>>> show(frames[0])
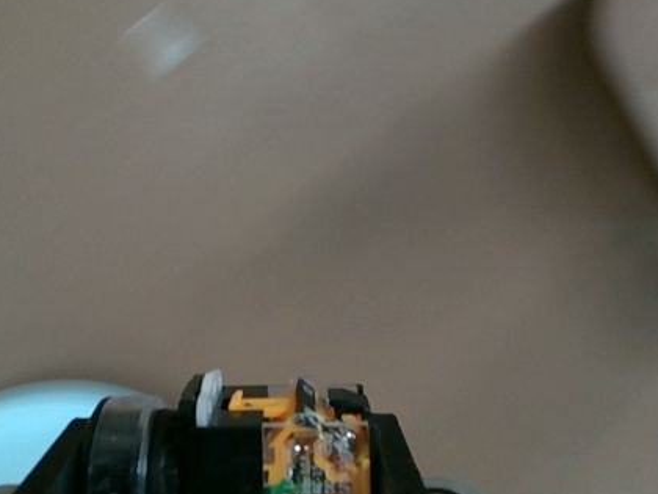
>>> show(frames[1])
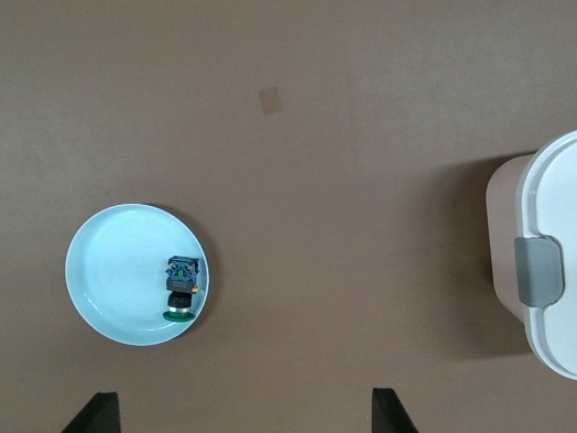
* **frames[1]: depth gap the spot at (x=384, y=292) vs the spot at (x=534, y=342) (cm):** 14.6
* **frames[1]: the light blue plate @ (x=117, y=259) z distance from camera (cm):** 54.5
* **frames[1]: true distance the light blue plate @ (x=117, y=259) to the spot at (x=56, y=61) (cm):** 25.6
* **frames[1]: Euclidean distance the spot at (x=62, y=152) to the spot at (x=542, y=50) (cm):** 59.4
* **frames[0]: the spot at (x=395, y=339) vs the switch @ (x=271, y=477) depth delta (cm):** 23.4
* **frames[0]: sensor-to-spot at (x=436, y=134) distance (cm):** 37.6
